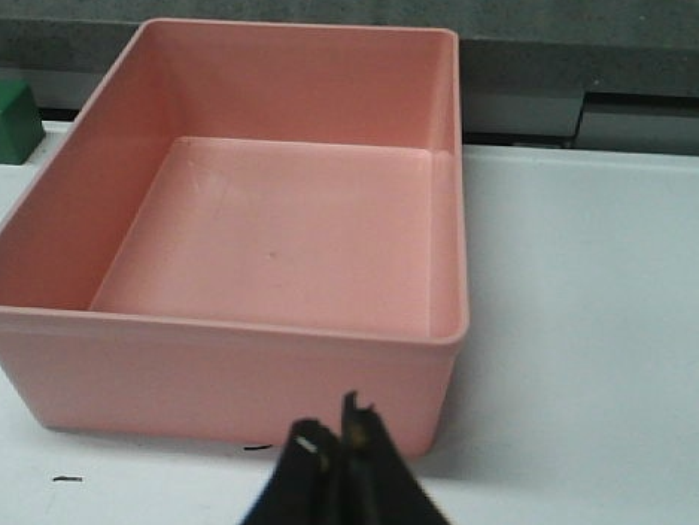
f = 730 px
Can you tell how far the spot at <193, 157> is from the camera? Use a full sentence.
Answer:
Seen from the camera, the spot at <193, 157> lies at a depth of 23.6 inches.
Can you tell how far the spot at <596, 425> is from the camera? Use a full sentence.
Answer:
Seen from the camera, the spot at <596, 425> lies at a depth of 16.2 inches.
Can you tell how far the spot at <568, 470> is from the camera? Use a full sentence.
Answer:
Seen from the camera, the spot at <568, 470> lies at a depth of 15.4 inches.
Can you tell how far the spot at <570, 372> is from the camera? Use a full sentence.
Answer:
Seen from the camera, the spot at <570, 372> lies at a depth of 17.3 inches.
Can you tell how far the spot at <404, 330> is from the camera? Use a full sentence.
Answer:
Seen from the camera, the spot at <404, 330> lies at a depth of 18.1 inches.
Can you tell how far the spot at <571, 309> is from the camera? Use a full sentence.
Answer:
Seen from the camera, the spot at <571, 309> lies at a depth of 18.9 inches.
